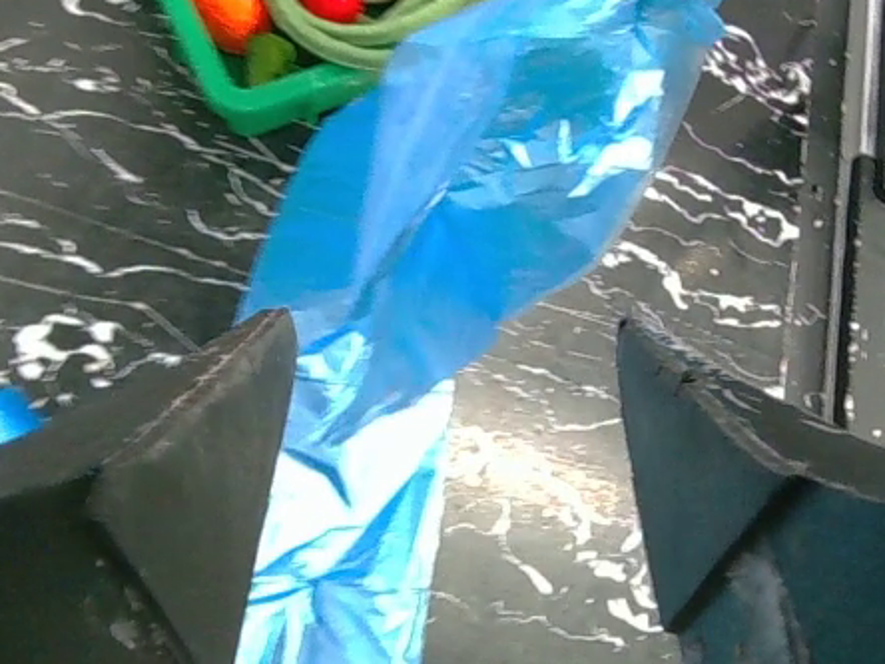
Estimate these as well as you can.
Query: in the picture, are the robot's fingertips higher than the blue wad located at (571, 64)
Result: No
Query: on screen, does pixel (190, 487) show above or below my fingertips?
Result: Below
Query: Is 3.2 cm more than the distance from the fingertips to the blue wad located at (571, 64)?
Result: No
